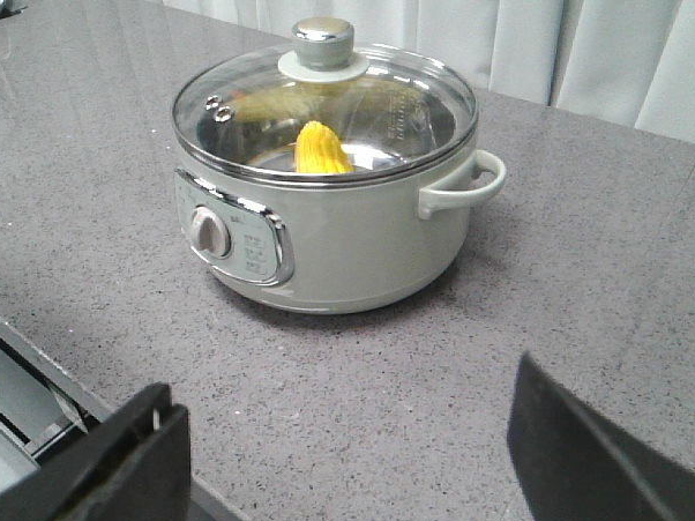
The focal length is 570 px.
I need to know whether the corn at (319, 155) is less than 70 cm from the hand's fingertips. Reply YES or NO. YES.
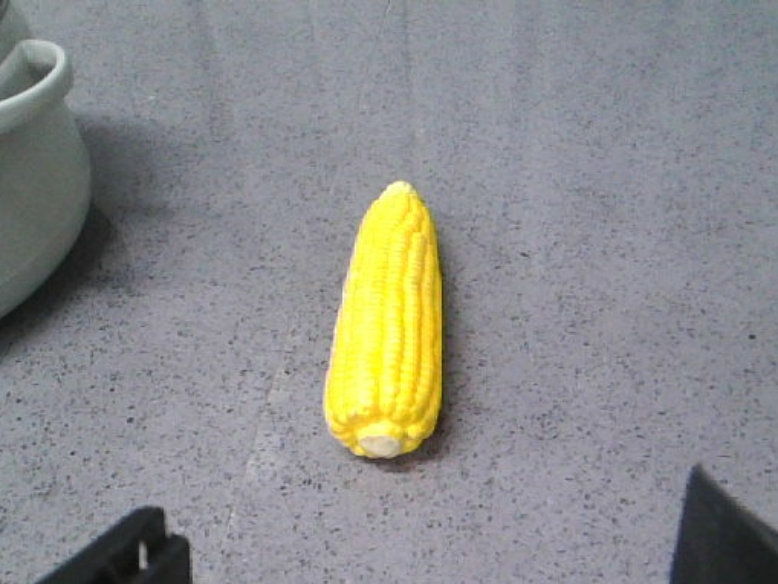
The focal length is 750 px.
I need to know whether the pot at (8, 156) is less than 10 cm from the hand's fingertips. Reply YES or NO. NO.
